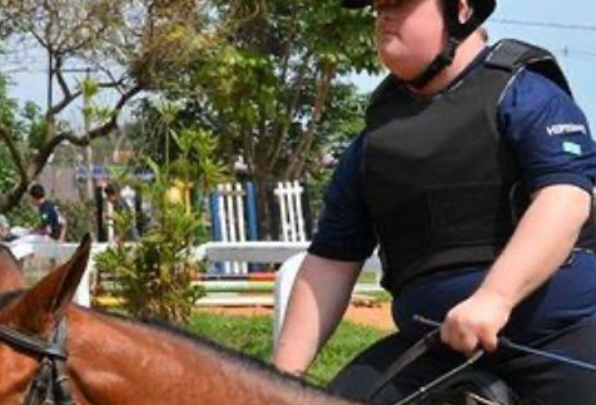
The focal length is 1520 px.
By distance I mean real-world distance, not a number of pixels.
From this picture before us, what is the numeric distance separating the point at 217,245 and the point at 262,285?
9.38ft

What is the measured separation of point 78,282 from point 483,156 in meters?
1.02

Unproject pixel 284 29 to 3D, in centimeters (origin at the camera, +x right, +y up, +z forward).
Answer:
(-27, 353, 3100)

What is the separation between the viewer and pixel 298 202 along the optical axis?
23.9m

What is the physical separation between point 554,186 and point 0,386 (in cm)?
126

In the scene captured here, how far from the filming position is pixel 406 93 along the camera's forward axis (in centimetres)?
371

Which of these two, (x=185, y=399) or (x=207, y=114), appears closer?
(x=185, y=399)

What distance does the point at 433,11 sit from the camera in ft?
11.8

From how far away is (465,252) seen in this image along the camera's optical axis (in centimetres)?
353

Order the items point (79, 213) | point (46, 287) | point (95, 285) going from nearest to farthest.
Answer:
point (46, 287) < point (95, 285) < point (79, 213)

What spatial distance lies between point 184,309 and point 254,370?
11.3 m

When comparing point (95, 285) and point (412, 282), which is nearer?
point (412, 282)

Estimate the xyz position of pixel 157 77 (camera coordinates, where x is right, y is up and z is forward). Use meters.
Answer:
(-2.58, 2.30, 28.05)

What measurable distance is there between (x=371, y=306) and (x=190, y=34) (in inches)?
462

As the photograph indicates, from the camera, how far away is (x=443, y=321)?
136 inches

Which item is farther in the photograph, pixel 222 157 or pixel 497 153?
pixel 222 157

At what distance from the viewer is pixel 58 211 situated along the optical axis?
26942mm

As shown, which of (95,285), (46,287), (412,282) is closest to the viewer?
(46,287)

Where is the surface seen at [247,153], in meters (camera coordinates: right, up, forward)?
(-1.04, 1.01, 31.43)

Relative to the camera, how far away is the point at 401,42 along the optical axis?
3.57 m

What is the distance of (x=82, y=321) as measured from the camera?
10.6 feet

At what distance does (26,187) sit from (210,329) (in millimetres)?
13824

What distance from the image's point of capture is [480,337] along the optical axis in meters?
3.23
